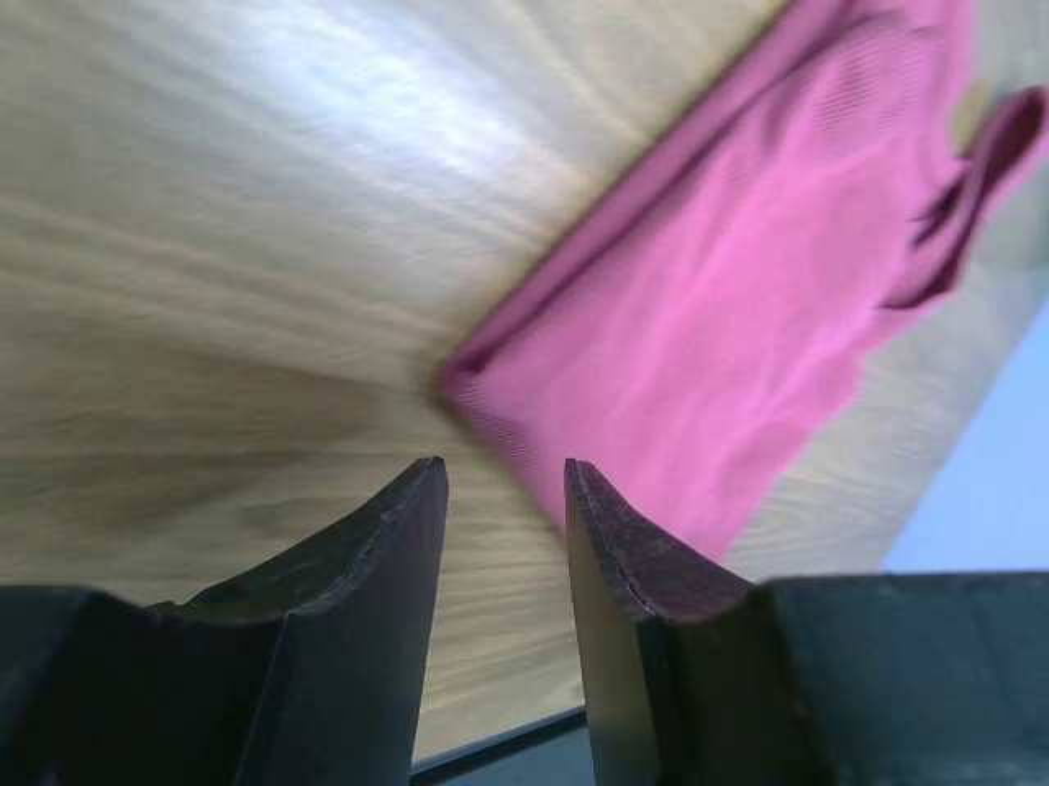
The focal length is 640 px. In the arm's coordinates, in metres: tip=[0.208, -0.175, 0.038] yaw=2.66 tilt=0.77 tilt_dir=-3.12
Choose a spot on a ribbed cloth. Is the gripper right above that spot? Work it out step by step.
Ribbed cloth: at (682, 343)
Going straight down, the gripper lands at: (431, 417)
Gap right in the image ≈ 0.086 m
Gap up in the image ≈ 0.000 m
Image right, in the arm's axes = (cos(yaw), sin(yaw)) = (cos(2.66), sin(2.66)) = (-0.886, 0.463)
Image up, in the arm's axes = (-sin(yaw), cos(yaw)) = (-0.463, -0.886)
Move = gap right × image right + gap up × image up = 0.086 × (-0.886, 0.463) + 0.000 × (-0.463, -0.886) = (-0.076, 0.040) m
New position = tip + move = (0.208, -0.175) + (-0.076, 0.040) = (0.132, -0.135) m
Length of the move = √((-0.076)² + 0.040²) = 0.086 m
Lined up (within 0.02 m)? 0.086 ≥ 0.02, so no
